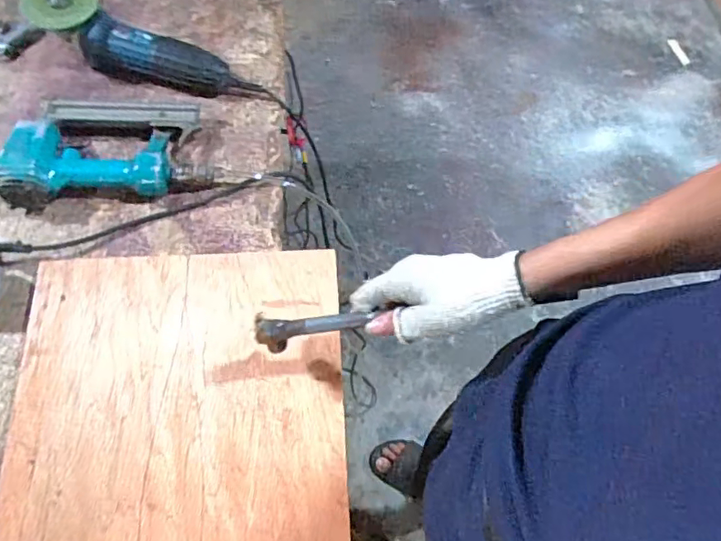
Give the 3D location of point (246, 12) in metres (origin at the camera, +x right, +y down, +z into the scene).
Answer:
(-0.175, -0.396, 0.841)

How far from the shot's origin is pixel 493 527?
1.245 ft

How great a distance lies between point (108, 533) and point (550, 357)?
1.384 ft

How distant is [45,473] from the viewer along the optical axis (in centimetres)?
52.6

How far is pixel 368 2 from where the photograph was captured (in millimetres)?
1947

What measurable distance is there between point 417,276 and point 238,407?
0.234 metres

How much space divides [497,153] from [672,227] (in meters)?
1.270

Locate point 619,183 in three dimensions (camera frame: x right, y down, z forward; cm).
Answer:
(73.8, -24.9, 161.1)

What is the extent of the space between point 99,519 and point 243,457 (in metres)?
0.139

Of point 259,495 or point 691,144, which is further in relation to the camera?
point 691,144

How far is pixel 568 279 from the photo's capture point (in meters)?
0.458

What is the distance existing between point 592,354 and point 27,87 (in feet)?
2.573

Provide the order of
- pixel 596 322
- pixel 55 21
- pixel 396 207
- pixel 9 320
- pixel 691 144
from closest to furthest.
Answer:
pixel 596 322 < pixel 9 320 < pixel 55 21 < pixel 396 207 < pixel 691 144

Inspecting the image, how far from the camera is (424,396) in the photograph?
135.7cm

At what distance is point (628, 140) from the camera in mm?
1672

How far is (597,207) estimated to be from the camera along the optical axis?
156.7 cm

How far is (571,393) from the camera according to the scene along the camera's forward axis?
14.08 inches

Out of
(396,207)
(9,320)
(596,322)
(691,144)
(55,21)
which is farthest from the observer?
(691,144)

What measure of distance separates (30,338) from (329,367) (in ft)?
1.044

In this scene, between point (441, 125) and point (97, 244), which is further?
point (441, 125)

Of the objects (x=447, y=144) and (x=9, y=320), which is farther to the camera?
(x=447, y=144)

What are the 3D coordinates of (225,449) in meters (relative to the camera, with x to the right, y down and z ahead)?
(-0.133, 0.177, 0.549)

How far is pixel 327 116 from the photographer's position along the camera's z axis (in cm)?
164.6
